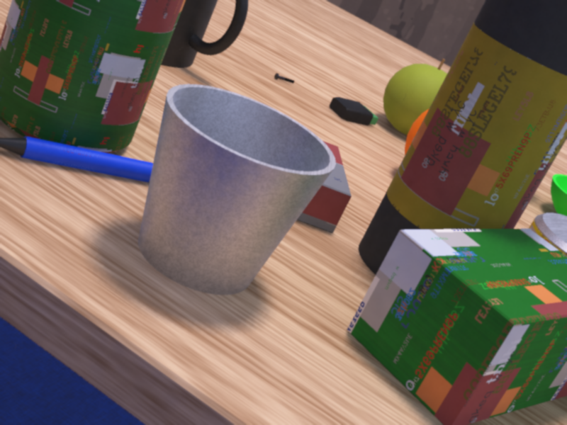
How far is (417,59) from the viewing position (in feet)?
3.882

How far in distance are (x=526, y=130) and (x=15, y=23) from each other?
0.911ft

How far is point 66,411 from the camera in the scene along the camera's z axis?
4.595 ft

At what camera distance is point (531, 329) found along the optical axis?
1.326 feet

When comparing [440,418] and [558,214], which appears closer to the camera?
[440,418]

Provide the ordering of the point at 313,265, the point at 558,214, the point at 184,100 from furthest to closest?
the point at 558,214 > the point at 313,265 > the point at 184,100

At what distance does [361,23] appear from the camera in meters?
1.245

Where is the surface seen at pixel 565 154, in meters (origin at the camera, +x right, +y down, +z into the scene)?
(0.326, -0.068, 1.044)

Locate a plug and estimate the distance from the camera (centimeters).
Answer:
[352,111], 78.3 centimeters

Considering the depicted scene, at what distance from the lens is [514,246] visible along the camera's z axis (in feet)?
1.571

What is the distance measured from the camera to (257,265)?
0.435 m

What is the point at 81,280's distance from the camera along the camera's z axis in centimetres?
39.6

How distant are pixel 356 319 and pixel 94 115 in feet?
0.588

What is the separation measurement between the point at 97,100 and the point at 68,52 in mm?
31

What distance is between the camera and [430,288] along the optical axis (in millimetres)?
419

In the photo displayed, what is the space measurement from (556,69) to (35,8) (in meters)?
0.271

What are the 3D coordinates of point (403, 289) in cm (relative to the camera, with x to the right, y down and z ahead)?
(5.7, 3.7, 43.0)

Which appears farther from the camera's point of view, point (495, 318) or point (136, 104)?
point (136, 104)
